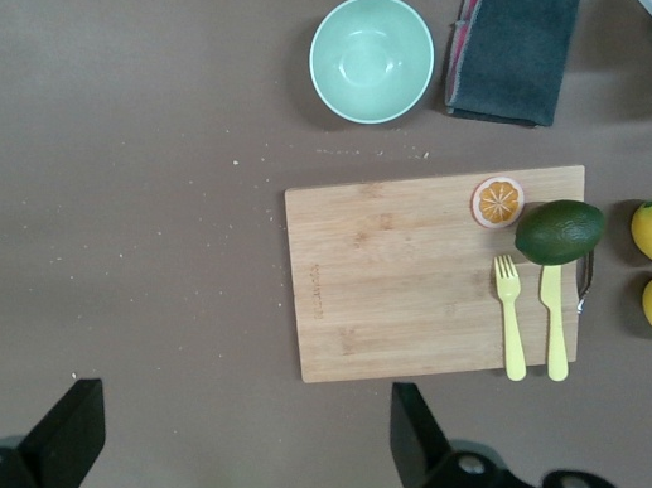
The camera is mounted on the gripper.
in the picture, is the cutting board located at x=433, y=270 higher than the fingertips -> yes
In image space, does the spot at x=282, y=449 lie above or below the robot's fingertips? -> below
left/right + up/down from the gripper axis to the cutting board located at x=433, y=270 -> right 0.183 m, then down 0.046 m
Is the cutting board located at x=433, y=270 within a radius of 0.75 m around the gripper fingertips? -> yes
